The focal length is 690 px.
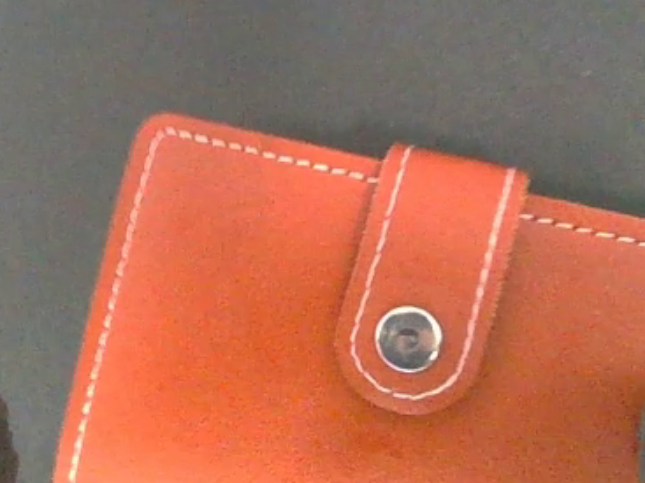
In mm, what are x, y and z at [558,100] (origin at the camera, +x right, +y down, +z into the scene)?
(41, -25, 120)

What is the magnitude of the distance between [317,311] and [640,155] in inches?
2.43

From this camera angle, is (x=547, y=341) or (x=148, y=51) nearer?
(x=547, y=341)

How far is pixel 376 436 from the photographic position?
10.9 centimetres

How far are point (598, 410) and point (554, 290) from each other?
0.71 inches

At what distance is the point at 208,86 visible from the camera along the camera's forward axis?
0.13m

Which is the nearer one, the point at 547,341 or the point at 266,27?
the point at 547,341

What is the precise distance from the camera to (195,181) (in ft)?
0.38

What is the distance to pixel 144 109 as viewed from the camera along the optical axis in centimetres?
13.5

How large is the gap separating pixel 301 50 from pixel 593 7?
0.174ft

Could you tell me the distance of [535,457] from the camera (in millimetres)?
104

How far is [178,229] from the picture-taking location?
0.379ft

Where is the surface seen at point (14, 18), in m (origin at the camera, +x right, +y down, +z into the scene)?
(-0.065, -0.047, 0.140)

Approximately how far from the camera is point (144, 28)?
13.5cm

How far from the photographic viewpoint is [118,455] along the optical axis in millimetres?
117

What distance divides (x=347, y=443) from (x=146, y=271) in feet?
0.14

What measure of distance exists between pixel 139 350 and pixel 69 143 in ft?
0.16

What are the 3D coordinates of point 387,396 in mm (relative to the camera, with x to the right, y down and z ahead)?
(10, 23, 106)

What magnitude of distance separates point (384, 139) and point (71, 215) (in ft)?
0.21

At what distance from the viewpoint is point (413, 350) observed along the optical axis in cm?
10.5
